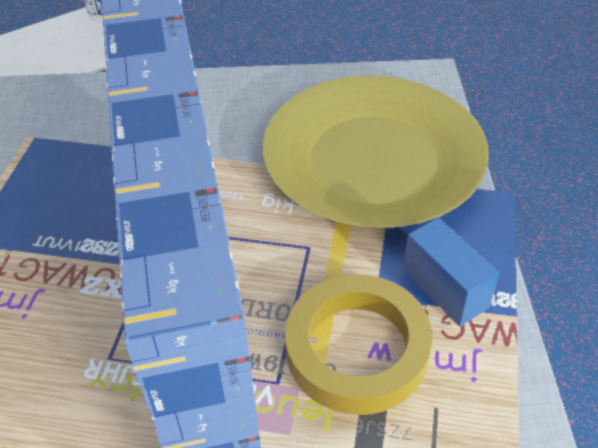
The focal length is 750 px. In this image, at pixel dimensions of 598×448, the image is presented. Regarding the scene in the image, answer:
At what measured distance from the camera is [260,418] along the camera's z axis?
0.55 m

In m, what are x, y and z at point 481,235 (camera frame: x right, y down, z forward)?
(0.162, 0.010, 0.661)

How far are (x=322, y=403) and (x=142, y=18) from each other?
301 mm

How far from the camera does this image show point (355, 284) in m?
0.60

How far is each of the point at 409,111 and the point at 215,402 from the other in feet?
1.47

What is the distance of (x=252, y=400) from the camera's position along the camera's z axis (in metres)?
0.40

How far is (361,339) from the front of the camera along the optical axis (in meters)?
0.59

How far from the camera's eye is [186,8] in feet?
7.54

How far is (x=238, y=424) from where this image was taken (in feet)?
1.38

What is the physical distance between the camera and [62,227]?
67.8 cm

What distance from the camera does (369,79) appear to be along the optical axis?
0.78 m

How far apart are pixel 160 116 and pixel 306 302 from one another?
8.22 inches

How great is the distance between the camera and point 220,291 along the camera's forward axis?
0.36 metres

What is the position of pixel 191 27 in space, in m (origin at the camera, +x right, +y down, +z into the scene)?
(-0.317, -0.582, 2.229)

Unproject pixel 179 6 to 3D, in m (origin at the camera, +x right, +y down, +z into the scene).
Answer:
(-0.083, -0.152, 0.523)
